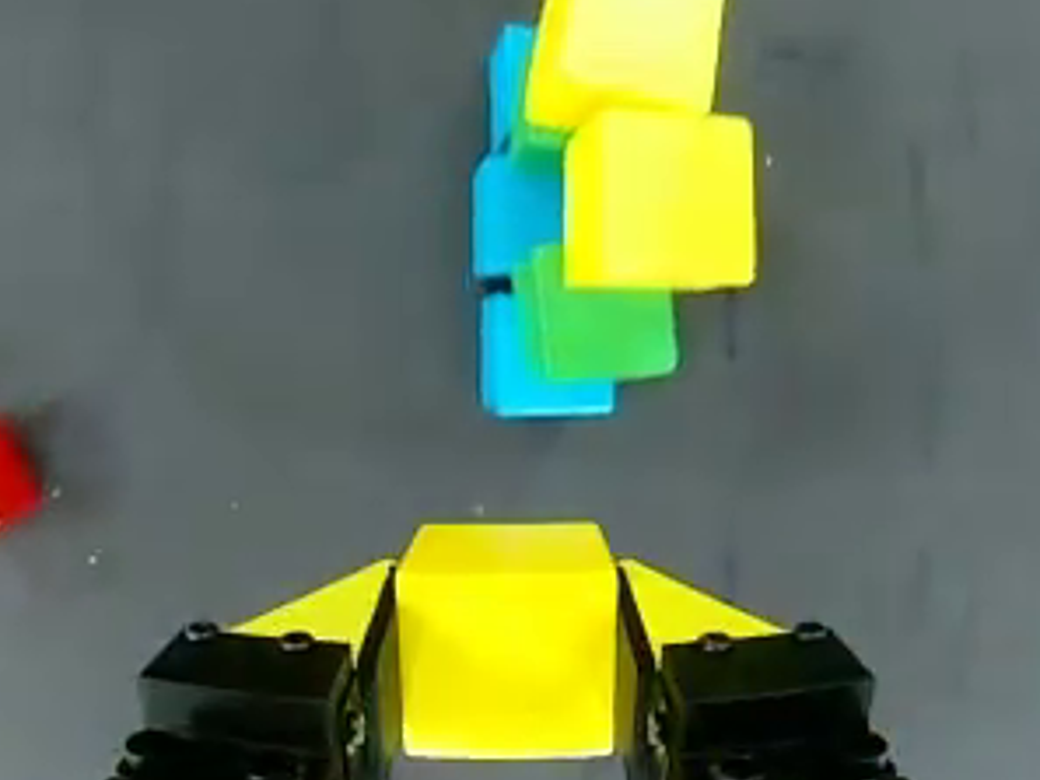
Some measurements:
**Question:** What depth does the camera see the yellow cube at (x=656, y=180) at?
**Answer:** 12.7 cm.

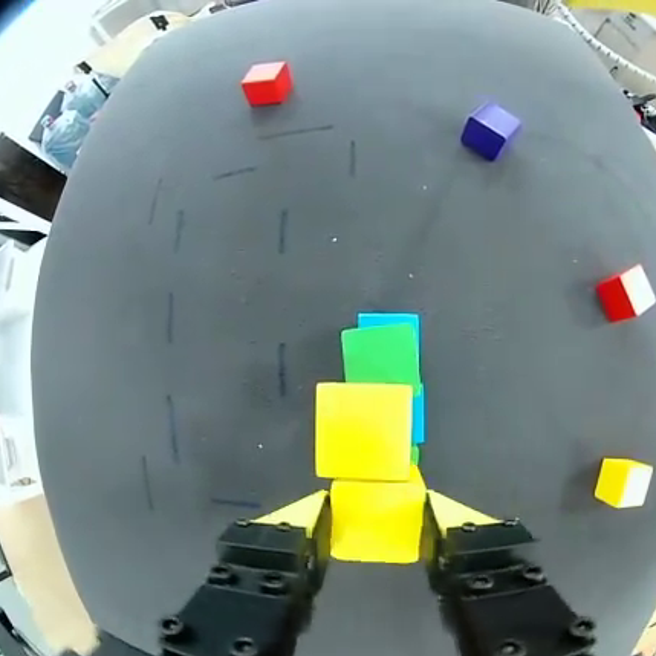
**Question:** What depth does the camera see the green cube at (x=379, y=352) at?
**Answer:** 12.8 cm.

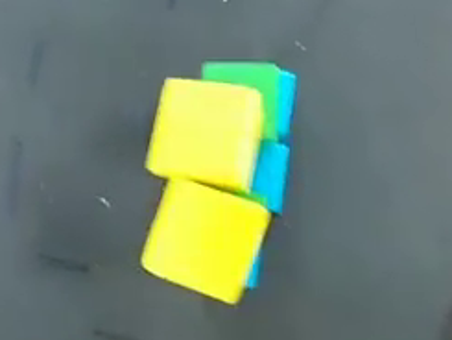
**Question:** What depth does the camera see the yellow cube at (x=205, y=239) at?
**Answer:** 11.5 cm.

